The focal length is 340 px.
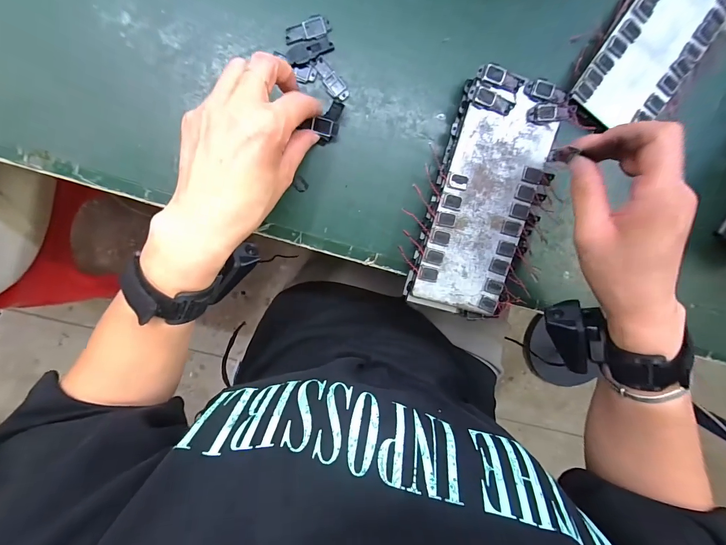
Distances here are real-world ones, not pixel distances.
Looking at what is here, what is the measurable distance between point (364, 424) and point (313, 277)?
10.86 inches

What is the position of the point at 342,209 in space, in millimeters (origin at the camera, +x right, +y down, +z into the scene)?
(-19, -59, 316)

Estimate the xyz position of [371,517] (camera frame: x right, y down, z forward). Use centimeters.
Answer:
(0.4, 13.5, 18.6)

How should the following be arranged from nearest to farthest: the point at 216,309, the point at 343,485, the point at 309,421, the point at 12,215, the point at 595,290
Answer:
the point at 343,485 < the point at 309,421 < the point at 595,290 < the point at 12,215 < the point at 216,309

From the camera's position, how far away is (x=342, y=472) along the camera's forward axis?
0.666 ft

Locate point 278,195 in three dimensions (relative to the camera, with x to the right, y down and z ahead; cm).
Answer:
(-6.4, -5.8, 25.5)

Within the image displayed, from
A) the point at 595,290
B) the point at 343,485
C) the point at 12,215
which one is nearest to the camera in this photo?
the point at 343,485

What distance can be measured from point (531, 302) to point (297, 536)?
0.293 meters

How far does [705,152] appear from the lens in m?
0.349

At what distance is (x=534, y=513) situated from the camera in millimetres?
209

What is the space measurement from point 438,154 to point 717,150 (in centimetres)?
30.2

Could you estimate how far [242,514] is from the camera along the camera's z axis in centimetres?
17.5

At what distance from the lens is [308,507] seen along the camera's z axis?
0.595 feet

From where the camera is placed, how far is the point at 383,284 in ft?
1.498

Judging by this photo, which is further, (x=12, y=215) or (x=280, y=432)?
(x=12, y=215)

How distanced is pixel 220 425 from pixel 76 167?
0.252 m

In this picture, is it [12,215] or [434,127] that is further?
[12,215]

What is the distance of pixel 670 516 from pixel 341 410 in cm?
26.9

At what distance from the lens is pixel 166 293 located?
0.237 metres

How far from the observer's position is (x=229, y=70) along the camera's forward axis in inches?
9.07

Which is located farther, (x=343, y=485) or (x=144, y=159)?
(x=144, y=159)

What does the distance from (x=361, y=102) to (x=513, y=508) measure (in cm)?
32.4

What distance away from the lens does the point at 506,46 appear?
1.059 ft
